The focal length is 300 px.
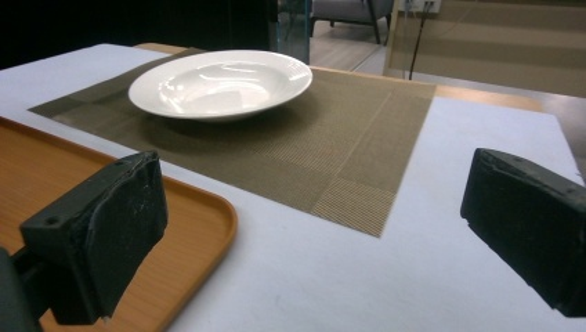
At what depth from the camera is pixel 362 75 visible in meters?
0.463

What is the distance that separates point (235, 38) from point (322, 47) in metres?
1.890

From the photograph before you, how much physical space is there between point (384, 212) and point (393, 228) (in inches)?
0.64

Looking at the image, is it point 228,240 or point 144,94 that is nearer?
point 228,240

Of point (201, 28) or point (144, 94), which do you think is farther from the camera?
point (201, 28)

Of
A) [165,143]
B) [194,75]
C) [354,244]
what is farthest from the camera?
[194,75]

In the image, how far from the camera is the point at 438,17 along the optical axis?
4.299ft

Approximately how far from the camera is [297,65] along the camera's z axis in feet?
1.290

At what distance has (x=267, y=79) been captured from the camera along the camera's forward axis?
1.320ft

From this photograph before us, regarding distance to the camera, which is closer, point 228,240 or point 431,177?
point 228,240

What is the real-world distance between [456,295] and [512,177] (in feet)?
0.440

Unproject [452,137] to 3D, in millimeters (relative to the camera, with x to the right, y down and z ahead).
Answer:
(164, -29, 307)

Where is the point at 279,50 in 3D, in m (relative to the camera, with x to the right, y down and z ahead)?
(-0.073, -0.661, 1.723)

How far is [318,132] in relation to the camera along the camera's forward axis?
0.322 m

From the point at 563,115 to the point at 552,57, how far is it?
2.845 ft

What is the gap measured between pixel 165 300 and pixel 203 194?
80mm

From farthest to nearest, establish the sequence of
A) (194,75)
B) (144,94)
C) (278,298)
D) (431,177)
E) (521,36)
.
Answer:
1. (521,36)
2. (194,75)
3. (144,94)
4. (431,177)
5. (278,298)

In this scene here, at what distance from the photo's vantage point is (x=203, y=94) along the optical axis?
0.392 meters

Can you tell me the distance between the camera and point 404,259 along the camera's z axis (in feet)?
0.625

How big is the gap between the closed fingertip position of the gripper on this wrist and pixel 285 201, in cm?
12.7

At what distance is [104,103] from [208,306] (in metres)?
0.341

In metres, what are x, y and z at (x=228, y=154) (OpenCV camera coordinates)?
(-0.062, -0.011, 0.292)

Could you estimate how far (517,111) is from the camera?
35.2 cm

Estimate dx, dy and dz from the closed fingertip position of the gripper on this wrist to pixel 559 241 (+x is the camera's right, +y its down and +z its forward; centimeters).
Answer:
(4.2, 0.8, -5.5)

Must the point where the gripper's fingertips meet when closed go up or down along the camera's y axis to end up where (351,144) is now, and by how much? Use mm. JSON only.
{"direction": "up", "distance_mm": 28}

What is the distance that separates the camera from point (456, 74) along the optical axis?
1392 mm

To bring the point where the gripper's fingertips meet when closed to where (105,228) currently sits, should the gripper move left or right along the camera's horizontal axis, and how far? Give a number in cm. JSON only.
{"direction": "left", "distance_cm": 4.5}
